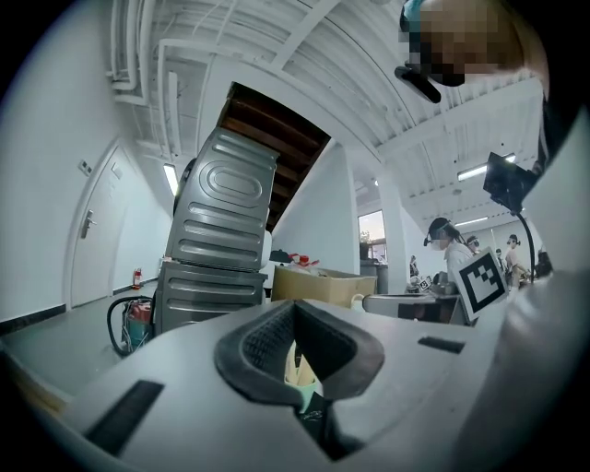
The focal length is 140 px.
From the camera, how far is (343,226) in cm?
131.0

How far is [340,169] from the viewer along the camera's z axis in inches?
57.79

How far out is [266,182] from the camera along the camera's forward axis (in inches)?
32.50

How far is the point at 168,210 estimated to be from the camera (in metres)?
2.733

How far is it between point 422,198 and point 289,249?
3.314 meters

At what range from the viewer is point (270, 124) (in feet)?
4.199

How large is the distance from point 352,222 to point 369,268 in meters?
0.639

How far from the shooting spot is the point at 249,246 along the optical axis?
0.707 metres

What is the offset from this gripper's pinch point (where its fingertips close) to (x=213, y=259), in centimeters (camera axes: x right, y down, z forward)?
(-39.2, 6.4, 48.4)

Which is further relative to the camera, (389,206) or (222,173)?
(389,206)

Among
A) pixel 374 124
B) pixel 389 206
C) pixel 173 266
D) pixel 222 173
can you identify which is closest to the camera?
pixel 173 266

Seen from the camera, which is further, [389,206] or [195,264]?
[389,206]

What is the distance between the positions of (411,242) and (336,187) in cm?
542.9

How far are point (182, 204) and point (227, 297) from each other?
49.2cm

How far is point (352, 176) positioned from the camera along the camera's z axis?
4.628ft

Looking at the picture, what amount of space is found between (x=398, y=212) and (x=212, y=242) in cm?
205.4

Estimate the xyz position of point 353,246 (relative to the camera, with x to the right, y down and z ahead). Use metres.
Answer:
(0.520, 0.108, 1.181)

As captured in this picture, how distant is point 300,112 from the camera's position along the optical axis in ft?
3.664

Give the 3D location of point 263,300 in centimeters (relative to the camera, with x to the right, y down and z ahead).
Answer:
(-17.8, 37.1, 72.2)

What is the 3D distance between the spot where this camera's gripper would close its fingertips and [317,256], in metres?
1.452

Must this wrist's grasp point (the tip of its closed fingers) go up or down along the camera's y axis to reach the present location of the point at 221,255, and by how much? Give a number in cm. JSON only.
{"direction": "down", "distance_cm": 4.9}

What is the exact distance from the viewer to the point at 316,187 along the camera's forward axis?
1778mm

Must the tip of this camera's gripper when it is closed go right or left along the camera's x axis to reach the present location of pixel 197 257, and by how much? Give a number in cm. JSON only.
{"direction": "left", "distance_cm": 45.2}

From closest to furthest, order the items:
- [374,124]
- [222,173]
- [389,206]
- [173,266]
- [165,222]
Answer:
[173,266], [222,173], [374,124], [389,206], [165,222]

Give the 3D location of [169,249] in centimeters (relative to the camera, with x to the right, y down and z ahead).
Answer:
(-55.4, 6.6, 48.7)

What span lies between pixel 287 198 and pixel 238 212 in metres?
1.391

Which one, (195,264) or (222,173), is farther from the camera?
(222,173)
